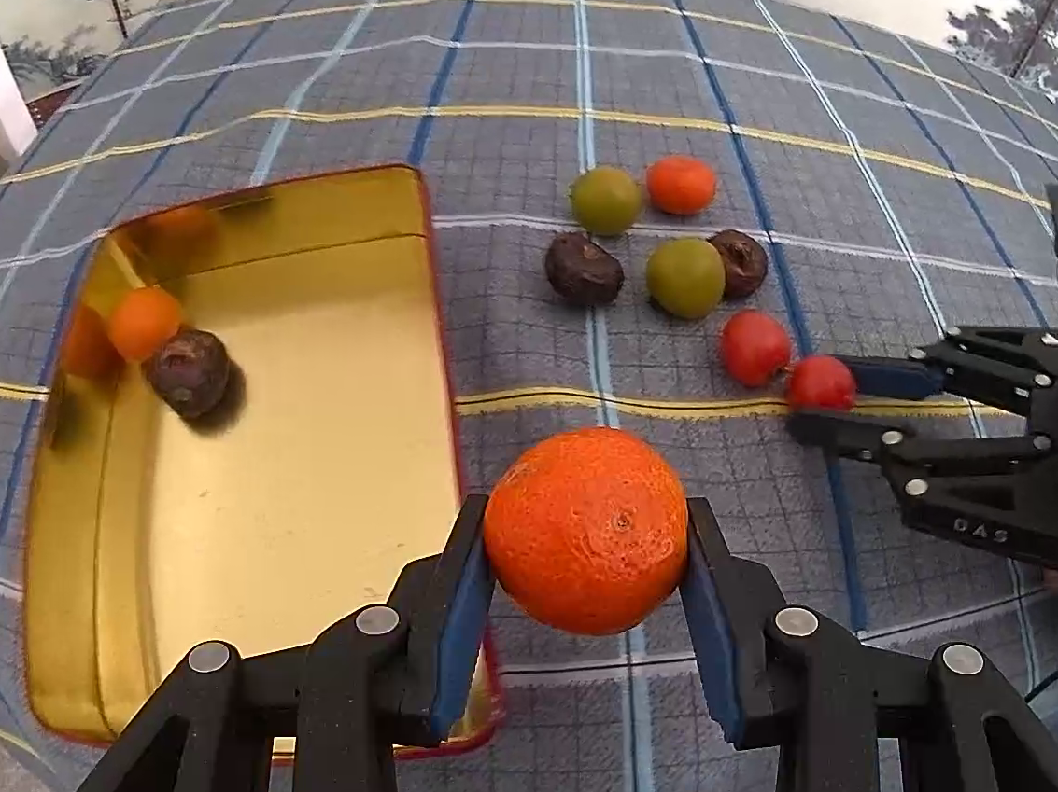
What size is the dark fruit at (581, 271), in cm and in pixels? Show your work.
True span ~ 3.7 cm
Endpoints: (549, 247), (614, 297)
Span in the image = sqrt((614 - 549)**2 + (297 - 247)**2) = 82 px
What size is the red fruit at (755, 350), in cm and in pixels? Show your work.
True span ~ 3.1 cm
Endpoints: (727, 322), (777, 372)
Span in the image = sqrt((777 - 727)**2 + (372 - 322)**2) = 71 px
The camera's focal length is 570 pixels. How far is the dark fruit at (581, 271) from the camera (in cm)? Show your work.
Distance = focal length * true span / span in the image = 570 * 3.7 / 82 = 25.7 cm
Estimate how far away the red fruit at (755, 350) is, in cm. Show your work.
Distance = focal length * true span / span in the image = 570 * 3.1 / 71 = 24.9 cm
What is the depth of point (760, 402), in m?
0.250
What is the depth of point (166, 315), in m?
0.219
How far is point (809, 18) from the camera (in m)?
0.541
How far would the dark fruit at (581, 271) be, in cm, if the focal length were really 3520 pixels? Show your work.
Distance = focal length * true span / span in the image = 3520 * 3.7 / 82 = 158.8 cm
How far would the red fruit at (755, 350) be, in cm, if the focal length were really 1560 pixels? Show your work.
Distance = focal length * true span / span in the image = 1560 * 3.1 / 71 = 68.1 cm
